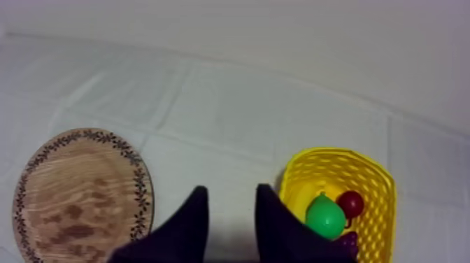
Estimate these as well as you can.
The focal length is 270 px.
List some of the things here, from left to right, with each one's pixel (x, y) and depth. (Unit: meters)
round wooden board: [86, 194], 0.412 m
green toy fruit: [324, 217], 0.367 m
yellow plastic basket: [334, 171], 0.422 m
red toy cherry: [352, 203], 0.397 m

